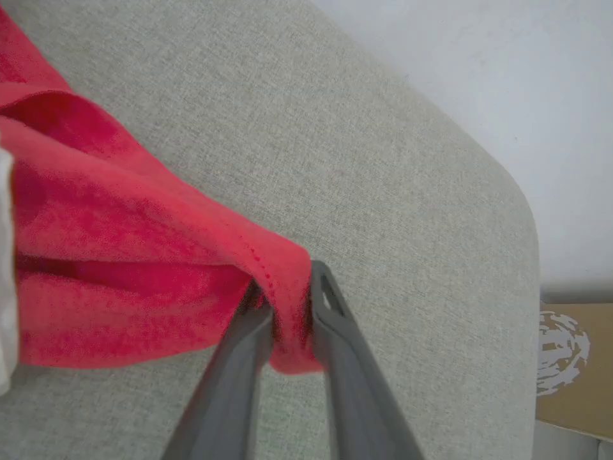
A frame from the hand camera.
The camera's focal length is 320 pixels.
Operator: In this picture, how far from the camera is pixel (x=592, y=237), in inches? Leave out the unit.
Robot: 21.3
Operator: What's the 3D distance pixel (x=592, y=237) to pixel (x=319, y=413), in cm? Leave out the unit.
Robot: 61.8
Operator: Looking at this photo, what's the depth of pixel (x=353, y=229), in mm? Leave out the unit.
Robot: 203
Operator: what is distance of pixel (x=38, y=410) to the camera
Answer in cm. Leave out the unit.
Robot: 10.3
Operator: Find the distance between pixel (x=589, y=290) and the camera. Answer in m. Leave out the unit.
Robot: 0.683
